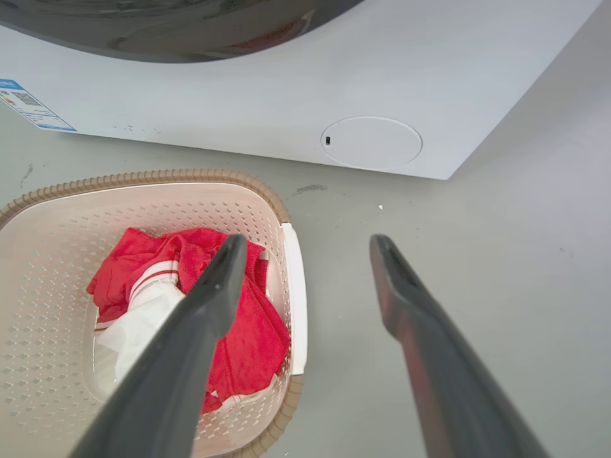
[request] For the point at x=79, y=32 and the point at x=135, y=154, whose distance to the camera is larger?
[reply] the point at x=135, y=154
[request] How far does the point at x=410, y=173 lie from the point of view of this shot?
[reply] The point at x=410, y=173 sits about 42 cm away.
[request] Which of the point at x=72, y=299 and the point at x=188, y=175 is at the front, depth-wise?
[reply] The point at x=188, y=175 is the nearer one.
[request] How far is the point at x=126, y=72 from where the picture was taken?
[reply] The camera is 32 cm from the point at x=126, y=72.
